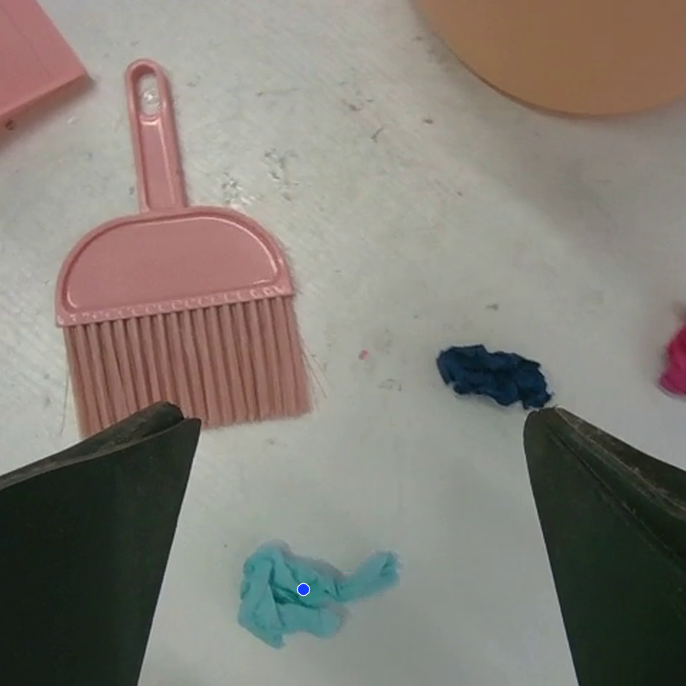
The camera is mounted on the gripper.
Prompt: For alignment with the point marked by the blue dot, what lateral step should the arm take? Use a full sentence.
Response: For the fingers to line up with the point marked by the blue dot, the hand should shift 31 millimetres left.

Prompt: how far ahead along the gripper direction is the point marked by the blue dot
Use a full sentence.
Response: The forward offset of the point marked by the blue dot from the gripper's fingertips along the approach axis is 26 millimetres.

